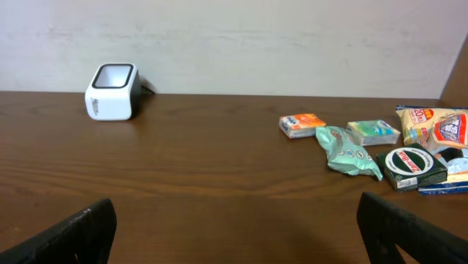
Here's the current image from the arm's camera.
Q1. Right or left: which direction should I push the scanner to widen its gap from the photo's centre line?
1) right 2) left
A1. 2

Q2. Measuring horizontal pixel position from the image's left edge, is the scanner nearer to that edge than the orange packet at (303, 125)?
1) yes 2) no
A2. 1

